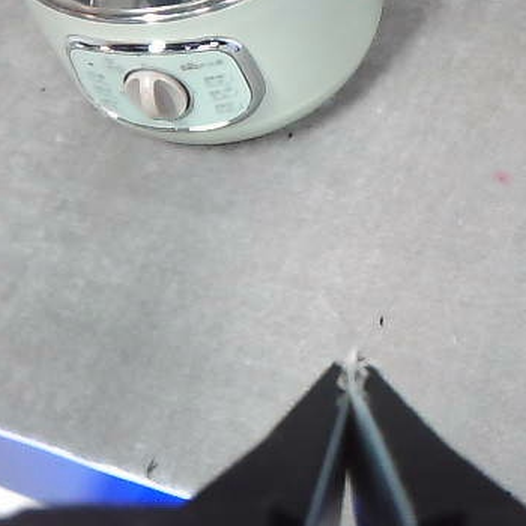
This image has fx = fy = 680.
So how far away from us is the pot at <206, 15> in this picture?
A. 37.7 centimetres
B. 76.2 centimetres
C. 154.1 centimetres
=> A
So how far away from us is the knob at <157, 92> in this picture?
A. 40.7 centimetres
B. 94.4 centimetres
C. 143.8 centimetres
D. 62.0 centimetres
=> A
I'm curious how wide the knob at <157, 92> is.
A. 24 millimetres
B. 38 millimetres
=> B
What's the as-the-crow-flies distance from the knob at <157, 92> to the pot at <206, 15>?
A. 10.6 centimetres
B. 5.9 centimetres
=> B
